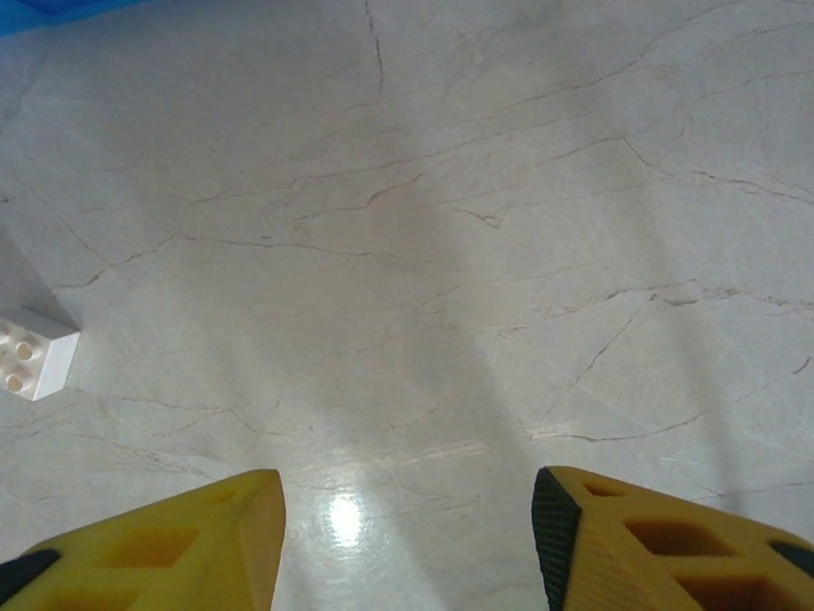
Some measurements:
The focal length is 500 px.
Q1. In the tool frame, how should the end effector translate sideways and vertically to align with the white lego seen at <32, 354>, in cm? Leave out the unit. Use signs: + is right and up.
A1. (-16.4, -4.2)

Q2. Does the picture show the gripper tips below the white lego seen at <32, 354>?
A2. yes

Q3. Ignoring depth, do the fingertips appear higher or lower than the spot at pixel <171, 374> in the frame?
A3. lower

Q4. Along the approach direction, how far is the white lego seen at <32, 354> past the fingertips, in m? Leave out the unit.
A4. 0.118

